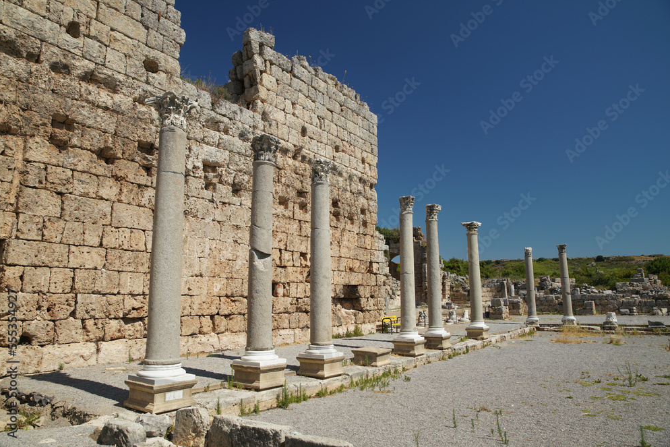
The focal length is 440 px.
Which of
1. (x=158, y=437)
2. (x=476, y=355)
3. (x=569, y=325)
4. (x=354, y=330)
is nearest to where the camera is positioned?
(x=158, y=437)

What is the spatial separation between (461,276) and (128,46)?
132 feet

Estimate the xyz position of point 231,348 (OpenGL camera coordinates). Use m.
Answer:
(-2.39, -2.90, -10.07)

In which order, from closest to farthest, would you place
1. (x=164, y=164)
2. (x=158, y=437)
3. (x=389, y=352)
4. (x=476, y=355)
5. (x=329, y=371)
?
(x=158, y=437)
(x=164, y=164)
(x=329, y=371)
(x=389, y=352)
(x=476, y=355)

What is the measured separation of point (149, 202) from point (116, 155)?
1104 millimetres

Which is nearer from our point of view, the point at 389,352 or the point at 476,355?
the point at 389,352

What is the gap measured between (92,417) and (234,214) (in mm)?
6260

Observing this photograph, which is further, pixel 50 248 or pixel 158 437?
pixel 50 248

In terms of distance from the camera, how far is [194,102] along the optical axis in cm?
644

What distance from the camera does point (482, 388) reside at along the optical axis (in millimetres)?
7226

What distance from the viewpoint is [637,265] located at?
62348mm

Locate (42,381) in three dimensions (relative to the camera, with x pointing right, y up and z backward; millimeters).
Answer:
(-4285, -2313, -6392)

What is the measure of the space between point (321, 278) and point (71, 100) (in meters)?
5.69

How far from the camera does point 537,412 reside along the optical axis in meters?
5.72

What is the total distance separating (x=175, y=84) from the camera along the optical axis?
981cm

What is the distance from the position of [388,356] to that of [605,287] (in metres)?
38.1

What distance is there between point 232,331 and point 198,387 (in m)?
4.20

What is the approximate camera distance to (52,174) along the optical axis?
7.64 m

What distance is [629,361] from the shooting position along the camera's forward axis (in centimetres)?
985

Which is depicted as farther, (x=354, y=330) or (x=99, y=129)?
(x=354, y=330)

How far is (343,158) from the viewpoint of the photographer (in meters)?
14.4

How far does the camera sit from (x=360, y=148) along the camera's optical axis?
1531 cm

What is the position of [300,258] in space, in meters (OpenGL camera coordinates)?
(-0.95, -0.98, -12.23)
